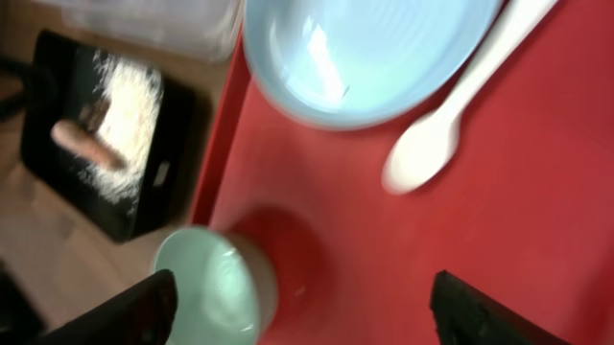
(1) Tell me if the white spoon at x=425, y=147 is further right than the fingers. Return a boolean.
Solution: True
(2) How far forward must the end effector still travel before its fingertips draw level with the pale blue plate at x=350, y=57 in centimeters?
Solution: 17.5
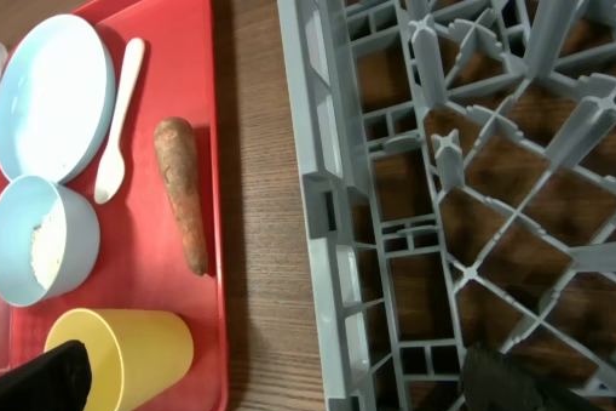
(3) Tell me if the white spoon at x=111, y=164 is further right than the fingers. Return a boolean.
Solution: False
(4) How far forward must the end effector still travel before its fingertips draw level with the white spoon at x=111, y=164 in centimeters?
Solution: 27.4
